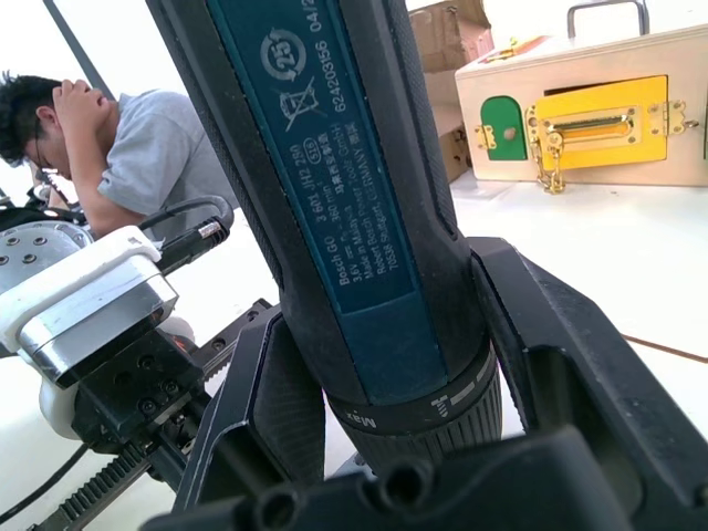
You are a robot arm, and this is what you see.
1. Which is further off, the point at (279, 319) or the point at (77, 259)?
point at (77, 259)
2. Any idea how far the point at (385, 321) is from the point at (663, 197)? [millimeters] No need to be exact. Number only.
401
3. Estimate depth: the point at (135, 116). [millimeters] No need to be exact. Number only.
874
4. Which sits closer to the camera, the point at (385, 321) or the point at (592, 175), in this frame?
point at (385, 321)
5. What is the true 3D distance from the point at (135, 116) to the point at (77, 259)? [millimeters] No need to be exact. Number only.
881
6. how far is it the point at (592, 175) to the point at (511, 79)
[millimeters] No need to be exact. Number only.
119
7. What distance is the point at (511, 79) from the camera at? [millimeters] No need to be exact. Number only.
410
